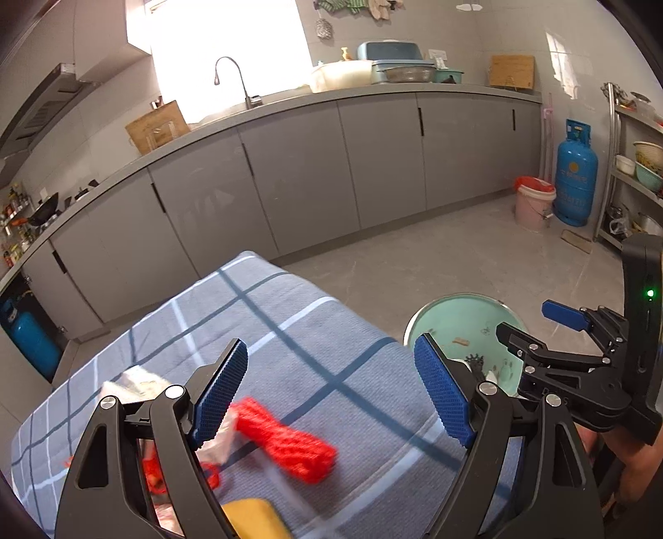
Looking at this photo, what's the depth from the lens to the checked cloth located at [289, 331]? 30.1 centimetres
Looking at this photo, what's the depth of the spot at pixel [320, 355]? 26.5 centimetres
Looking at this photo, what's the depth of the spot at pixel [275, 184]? 104.3 centimetres
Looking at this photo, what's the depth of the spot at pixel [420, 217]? 135.6 centimetres
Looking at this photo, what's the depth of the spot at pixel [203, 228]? 105.0 centimetres
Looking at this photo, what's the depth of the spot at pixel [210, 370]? 8.6 centimetres
